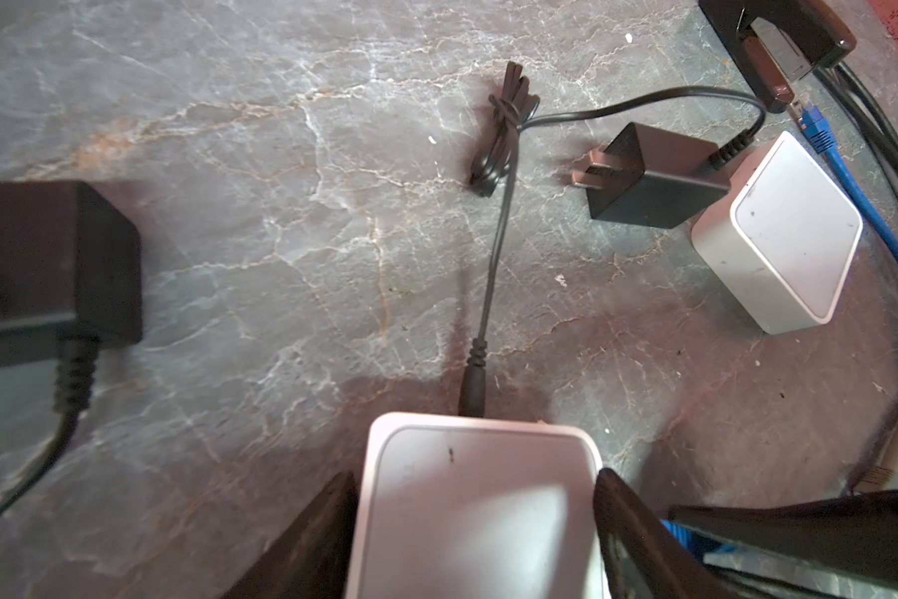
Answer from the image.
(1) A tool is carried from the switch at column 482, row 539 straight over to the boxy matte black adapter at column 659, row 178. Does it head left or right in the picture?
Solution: right
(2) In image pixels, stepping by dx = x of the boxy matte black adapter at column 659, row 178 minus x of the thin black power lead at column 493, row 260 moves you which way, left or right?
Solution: right
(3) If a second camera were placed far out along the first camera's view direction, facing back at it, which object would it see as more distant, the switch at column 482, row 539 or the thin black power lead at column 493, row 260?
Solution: the switch
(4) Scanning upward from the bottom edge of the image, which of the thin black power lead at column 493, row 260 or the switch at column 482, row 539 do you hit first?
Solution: the switch
